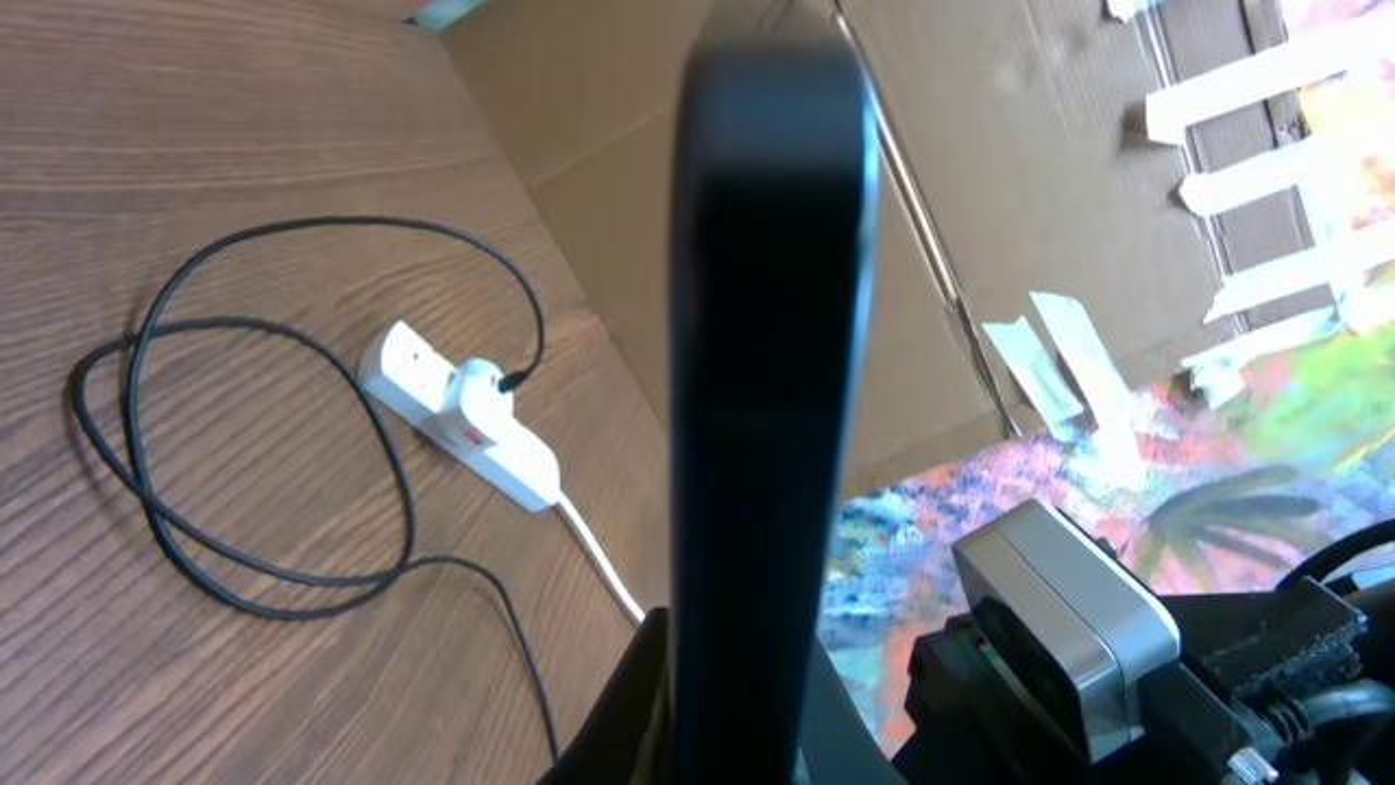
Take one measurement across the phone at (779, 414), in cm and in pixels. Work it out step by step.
Actual span ≈ 1.1 cm
Edges: (672, 410), (848, 417)
Span in the image = sqrt((848 - 672)^2 + (417 - 410)^2) = 176 px
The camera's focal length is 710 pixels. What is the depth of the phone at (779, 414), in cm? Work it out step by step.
Distance = focal length * actual span / span in the image = 710 * 1.1 / 176 = 4.4 cm
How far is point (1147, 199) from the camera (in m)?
0.879
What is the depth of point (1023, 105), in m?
0.857
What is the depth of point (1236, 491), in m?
1.005
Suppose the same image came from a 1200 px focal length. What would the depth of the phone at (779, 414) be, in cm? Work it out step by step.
Distance = focal length * actual span / span in the image = 1200 * 1.1 / 176 = 7.5 cm
